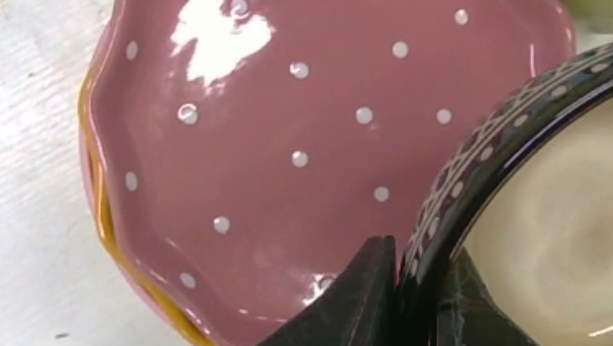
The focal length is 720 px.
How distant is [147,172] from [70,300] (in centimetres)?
8.1

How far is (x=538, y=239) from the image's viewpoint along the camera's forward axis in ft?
0.54

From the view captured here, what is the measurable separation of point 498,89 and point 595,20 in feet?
0.19

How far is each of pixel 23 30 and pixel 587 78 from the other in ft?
0.87

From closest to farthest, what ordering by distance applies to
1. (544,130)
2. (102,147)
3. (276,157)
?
(544,130)
(102,147)
(276,157)

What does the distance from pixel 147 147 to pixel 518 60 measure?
0.509 feet

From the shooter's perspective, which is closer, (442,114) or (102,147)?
(102,147)

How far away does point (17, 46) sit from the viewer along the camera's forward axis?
1.040 feet

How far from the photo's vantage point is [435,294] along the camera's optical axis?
10.9 cm

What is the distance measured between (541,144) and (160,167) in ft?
0.65

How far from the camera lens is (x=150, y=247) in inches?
10.83

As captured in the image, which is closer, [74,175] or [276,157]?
[276,157]

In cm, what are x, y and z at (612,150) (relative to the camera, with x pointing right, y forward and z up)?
(6.9, 15.3, 0.5)

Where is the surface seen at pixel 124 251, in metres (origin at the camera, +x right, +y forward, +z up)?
(-0.062, 0.269, -0.028)

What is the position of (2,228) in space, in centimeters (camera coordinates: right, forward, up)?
(-12.0, 31.8, -2.3)

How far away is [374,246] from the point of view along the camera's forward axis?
0.14 m

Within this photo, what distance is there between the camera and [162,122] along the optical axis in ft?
0.92

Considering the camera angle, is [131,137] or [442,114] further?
[442,114]

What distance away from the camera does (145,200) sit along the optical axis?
10.94 inches

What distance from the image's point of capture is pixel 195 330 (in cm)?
27.7

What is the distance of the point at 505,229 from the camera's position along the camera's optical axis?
16.0 centimetres

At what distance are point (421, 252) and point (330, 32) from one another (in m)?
0.19

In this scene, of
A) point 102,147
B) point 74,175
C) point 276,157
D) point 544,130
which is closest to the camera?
point 544,130
